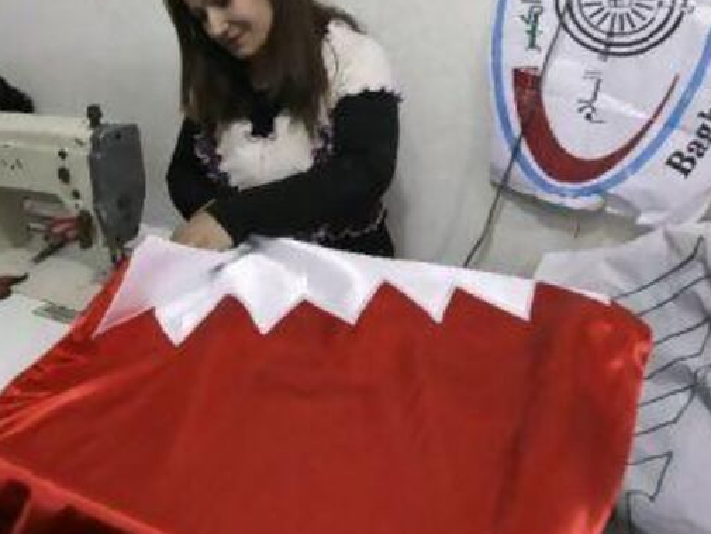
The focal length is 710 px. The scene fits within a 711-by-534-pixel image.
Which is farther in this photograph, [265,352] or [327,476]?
[265,352]

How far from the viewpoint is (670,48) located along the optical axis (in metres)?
1.18

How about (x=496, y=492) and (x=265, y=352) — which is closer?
(x=496, y=492)

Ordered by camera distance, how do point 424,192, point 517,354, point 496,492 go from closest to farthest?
point 496,492
point 517,354
point 424,192

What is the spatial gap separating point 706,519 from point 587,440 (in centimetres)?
18

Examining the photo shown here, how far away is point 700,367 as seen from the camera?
89 centimetres

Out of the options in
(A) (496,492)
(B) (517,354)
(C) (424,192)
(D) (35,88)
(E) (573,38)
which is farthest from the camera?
(D) (35,88)

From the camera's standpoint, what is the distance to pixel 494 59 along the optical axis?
1328 mm

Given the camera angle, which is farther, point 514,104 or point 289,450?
point 514,104

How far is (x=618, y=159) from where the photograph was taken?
1273 millimetres

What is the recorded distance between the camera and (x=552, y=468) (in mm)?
665

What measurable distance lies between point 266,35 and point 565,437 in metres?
0.85

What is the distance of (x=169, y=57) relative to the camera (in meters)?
1.69

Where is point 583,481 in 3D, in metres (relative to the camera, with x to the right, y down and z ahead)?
(0.20, 0.19, 0.66)

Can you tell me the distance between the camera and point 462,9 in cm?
134

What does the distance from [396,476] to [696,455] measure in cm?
37

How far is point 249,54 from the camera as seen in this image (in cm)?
125

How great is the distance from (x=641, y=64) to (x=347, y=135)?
496 mm

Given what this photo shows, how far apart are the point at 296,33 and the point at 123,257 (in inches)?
19.1

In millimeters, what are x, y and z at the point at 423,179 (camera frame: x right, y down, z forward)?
(139, -183, 1496)

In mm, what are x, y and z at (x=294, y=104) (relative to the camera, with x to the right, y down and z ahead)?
(-109, -290, 1255)

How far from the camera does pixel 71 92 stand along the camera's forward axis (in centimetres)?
188

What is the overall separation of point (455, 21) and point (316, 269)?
0.66 m
